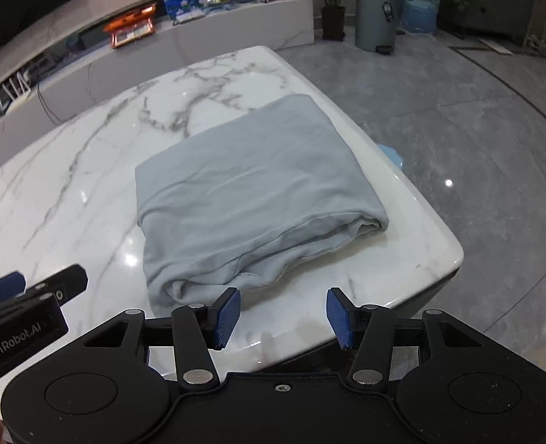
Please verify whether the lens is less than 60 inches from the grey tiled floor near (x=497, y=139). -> Yes
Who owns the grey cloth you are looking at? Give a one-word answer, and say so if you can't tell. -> Unknown
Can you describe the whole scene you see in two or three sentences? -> A folded light grey cloth lies on a white table with grey marble-like veins, and my black gripper with two dark blue fingertips is in the foreground. A grey tiled floor is visible to the right of the table. In the background there are a few items on a white surface and a grey container standing on the floor.
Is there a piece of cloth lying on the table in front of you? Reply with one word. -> Yes
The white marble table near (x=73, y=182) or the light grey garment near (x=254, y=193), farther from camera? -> The white marble table
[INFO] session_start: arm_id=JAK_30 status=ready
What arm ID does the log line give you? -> The arm ID in the log line is JAK_30.
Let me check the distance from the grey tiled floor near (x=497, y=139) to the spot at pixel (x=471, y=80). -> About 22.8 inches
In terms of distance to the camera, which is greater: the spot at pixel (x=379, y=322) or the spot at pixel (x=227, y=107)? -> The spot at pixel (x=227, y=107)
